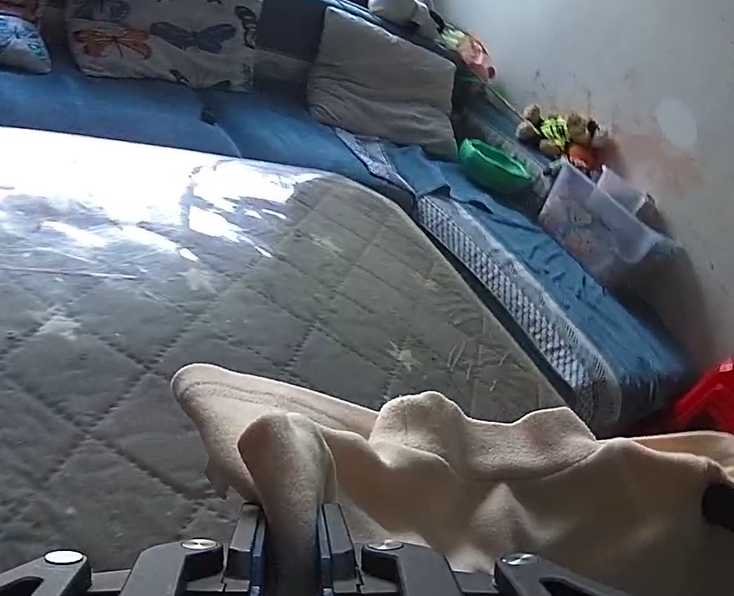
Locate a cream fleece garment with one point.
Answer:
(496, 474)

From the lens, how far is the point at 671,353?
173.8cm

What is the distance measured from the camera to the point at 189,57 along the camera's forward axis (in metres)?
1.68

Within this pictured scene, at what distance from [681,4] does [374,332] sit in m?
2.19

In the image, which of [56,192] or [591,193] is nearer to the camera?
[56,192]

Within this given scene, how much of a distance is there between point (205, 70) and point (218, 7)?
20.6 cm

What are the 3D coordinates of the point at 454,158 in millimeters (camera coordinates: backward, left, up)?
(-2162, -315, 497)

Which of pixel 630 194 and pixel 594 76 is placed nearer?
pixel 630 194

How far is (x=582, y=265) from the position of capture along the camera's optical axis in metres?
1.93

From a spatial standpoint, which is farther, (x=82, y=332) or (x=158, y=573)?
(x=82, y=332)

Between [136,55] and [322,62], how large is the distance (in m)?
0.69

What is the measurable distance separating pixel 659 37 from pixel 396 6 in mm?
993

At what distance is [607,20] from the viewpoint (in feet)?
7.04

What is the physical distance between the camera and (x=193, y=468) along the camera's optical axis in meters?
0.24

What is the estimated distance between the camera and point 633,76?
206.6 cm

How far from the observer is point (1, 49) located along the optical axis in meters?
1.23

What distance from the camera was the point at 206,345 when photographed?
1.028ft

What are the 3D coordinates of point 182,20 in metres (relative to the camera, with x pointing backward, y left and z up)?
(-1.636, 0.513, 0.829)
